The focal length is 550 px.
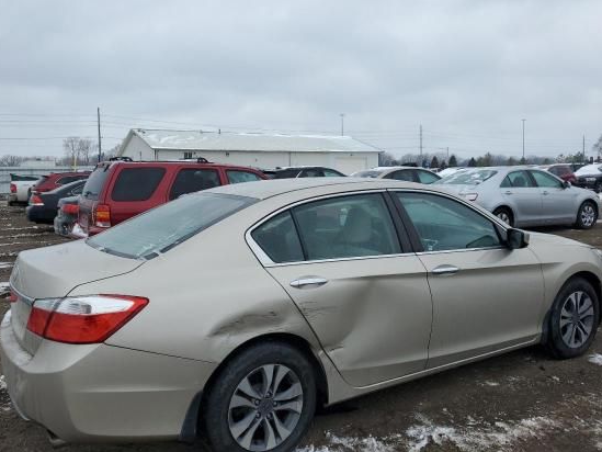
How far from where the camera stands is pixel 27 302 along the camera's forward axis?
2.87 meters

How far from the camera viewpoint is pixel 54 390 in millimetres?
2557

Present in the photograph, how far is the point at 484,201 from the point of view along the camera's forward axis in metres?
11.3

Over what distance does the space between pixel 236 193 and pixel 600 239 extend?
9.90 m

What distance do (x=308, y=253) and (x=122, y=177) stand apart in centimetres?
519

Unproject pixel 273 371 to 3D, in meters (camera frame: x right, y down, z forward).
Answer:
(-0.15, 0.78, 2.98)

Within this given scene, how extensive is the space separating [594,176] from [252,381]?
3237 centimetres

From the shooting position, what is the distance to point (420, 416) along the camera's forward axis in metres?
3.63

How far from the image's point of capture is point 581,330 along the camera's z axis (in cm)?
461

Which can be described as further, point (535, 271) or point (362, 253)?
point (535, 271)

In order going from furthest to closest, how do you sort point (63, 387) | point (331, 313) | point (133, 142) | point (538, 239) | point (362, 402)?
point (133, 142), point (538, 239), point (362, 402), point (331, 313), point (63, 387)

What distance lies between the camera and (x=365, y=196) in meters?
3.73

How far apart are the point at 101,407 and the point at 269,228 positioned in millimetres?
1304

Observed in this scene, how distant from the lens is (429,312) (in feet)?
11.7

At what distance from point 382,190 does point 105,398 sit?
7.18ft

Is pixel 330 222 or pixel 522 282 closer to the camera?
pixel 330 222

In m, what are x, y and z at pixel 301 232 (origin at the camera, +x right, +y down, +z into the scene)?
(0.00, 0.04, 3.32)

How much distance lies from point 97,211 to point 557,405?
599cm

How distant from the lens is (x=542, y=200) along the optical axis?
11920 mm

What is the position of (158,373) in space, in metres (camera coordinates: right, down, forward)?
(-0.69, 0.71, 2.66)

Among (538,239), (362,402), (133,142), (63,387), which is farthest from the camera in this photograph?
(133,142)

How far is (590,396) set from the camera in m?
3.92

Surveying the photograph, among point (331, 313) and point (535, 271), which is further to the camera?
point (535, 271)
